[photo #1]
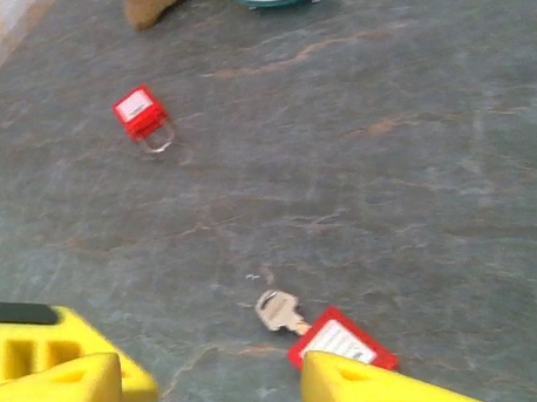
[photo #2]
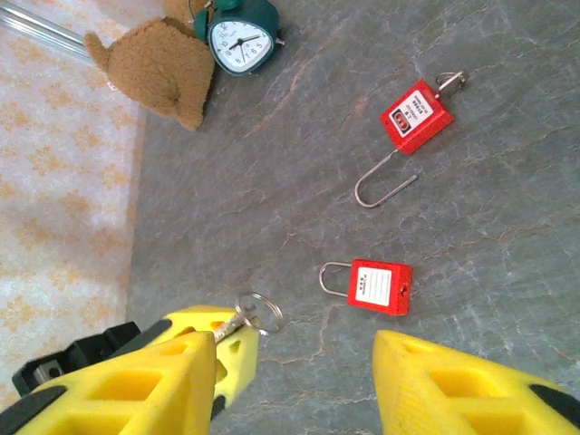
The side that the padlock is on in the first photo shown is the left.
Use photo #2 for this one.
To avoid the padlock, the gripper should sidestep left.
